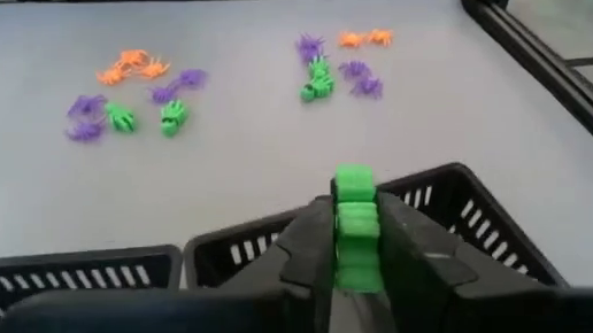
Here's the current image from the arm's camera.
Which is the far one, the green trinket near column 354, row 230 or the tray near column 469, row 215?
The tray.

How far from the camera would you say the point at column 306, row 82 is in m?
0.349 m.

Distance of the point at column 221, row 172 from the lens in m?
0.279 m.

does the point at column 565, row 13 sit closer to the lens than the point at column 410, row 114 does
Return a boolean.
False

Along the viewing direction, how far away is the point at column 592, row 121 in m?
0.283 m.

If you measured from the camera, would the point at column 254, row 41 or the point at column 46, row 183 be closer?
The point at column 46, row 183.

